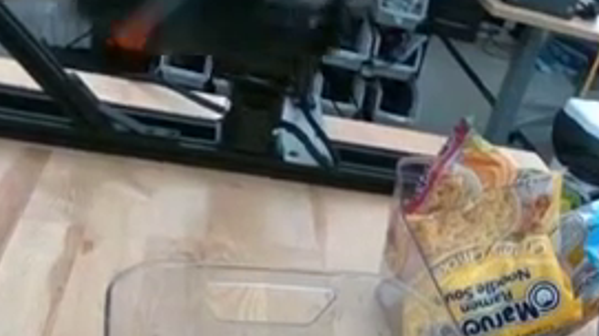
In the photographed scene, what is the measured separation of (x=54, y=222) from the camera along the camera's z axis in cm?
58.8

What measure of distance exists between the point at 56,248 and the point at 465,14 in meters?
2.174

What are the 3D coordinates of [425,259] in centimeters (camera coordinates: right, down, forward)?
(9.0, 6.5, 49.8)

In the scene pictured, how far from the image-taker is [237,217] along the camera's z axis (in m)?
0.641

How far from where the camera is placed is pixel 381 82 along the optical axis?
252.4 centimetres

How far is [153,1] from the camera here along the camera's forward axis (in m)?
0.270

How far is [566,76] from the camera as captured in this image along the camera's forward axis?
3525 mm

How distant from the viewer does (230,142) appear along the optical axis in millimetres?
711

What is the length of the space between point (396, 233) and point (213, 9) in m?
0.322

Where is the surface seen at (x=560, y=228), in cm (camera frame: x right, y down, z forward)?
(18.4, 4.2, 48.8)

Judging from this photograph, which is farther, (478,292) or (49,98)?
(49,98)

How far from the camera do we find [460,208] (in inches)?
20.37

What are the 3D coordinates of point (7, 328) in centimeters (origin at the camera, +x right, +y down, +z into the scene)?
(-18.3, 10.3, 46.7)

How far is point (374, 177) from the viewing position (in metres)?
0.724

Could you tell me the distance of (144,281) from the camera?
0.532 m

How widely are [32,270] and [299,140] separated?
30.1 centimetres

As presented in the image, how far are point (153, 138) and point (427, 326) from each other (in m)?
0.340

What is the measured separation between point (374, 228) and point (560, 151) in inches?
62.18

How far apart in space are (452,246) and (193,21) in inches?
11.40
